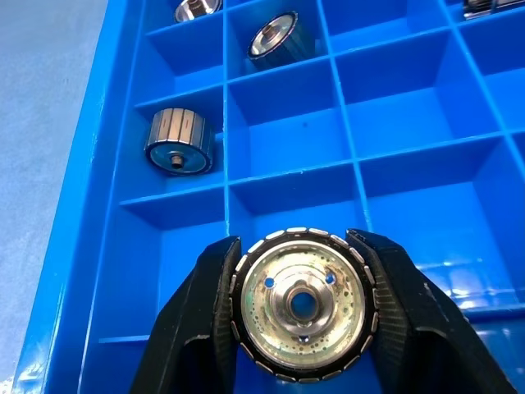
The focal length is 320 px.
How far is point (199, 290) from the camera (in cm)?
7.4
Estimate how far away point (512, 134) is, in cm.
10.5
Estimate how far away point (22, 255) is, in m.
0.197
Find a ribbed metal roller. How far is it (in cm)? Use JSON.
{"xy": [179, 145], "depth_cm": 14.6}
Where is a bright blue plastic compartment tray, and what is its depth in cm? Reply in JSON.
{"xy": [312, 129], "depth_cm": 16.5}
